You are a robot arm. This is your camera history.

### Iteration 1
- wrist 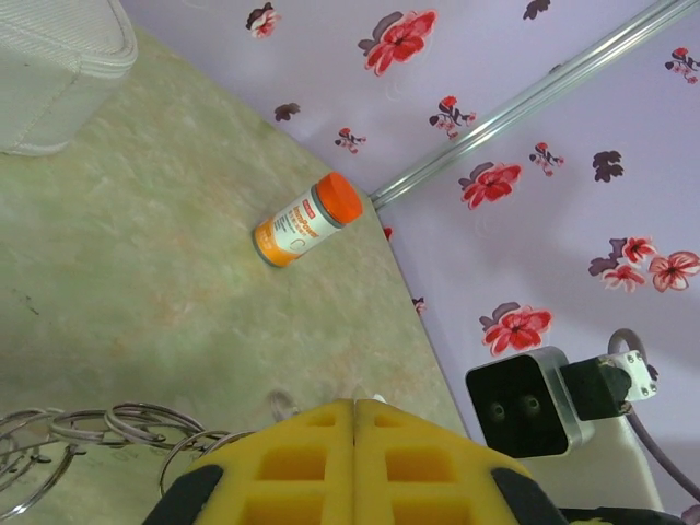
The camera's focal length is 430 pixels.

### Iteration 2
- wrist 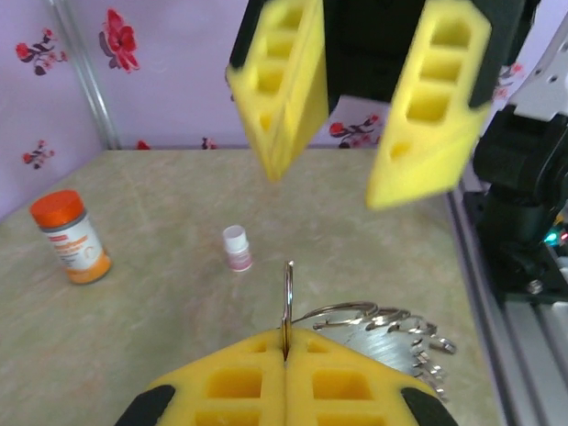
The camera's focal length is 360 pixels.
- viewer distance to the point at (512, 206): 378mm
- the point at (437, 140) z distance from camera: 100mm
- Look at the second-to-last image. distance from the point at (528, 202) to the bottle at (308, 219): 510mm
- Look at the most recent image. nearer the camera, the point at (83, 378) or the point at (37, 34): The point at (83, 378)
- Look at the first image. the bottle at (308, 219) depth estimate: 418mm
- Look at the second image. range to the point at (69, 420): 302mm
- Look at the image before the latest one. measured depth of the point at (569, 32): 709mm
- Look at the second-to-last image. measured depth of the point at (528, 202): 771mm
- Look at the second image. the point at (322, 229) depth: 492mm
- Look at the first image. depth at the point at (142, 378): 266mm
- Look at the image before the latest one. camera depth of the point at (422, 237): 867mm
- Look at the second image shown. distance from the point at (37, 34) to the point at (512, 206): 842mm
